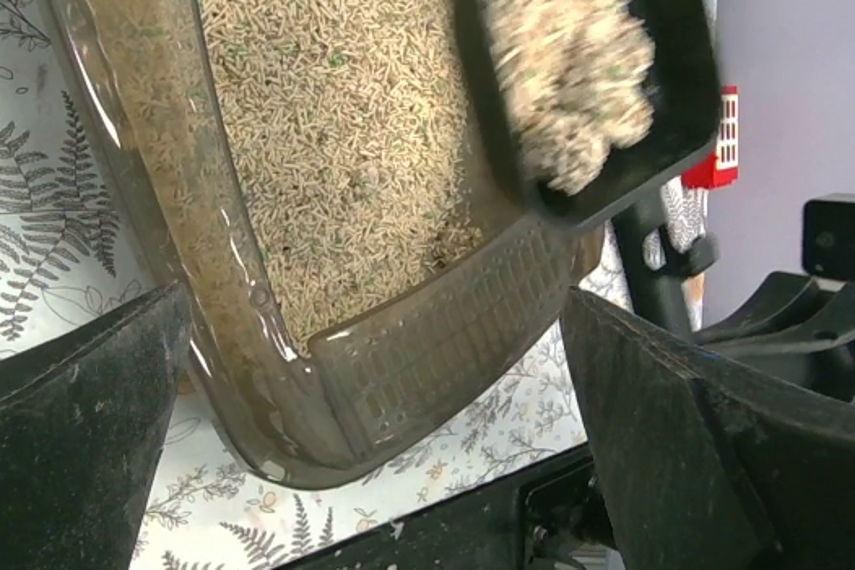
does the loaded scoop located at (590, 26) fall within 24 centimetres of gripper tips
Write 1 for yes and 0 for no.
1

